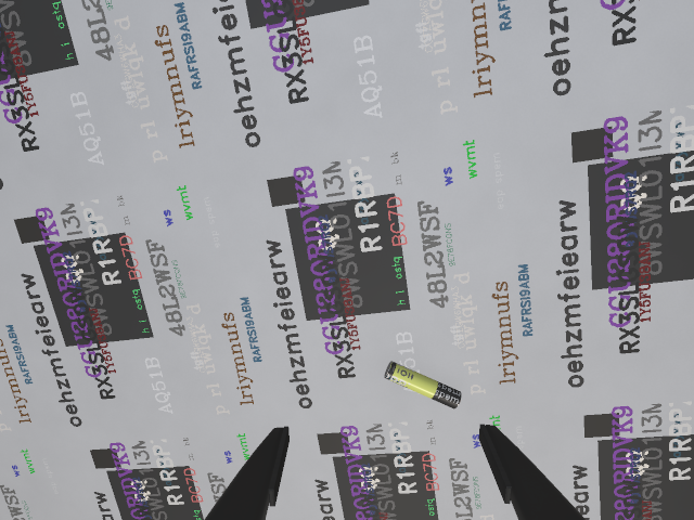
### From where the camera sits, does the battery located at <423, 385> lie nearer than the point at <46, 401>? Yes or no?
Yes.

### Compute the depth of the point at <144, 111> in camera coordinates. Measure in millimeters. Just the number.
238

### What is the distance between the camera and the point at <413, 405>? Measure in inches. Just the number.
10.2

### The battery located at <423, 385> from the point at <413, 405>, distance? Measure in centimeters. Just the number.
2.2

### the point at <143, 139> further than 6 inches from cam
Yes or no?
Yes.

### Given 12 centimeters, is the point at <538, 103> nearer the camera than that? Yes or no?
No.

